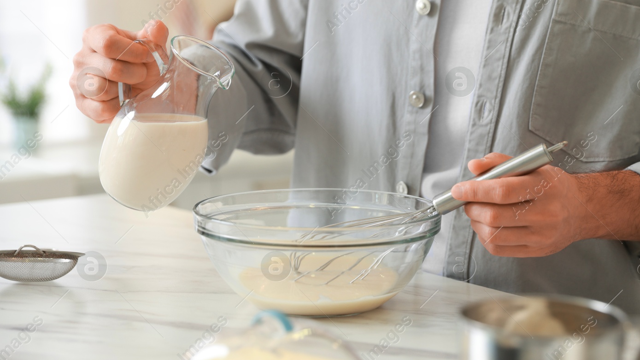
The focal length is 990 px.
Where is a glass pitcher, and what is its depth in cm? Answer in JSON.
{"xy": [164, 125], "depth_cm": 86.6}
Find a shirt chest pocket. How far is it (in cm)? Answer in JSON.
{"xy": [601, 75], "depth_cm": 103.1}
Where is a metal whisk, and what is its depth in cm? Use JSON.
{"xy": [448, 198], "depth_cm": 82.5}
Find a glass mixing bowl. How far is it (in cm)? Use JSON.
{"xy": [310, 250], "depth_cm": 78.0}
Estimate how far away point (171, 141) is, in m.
0.874
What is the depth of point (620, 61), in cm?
102.4
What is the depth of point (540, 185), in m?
0.848
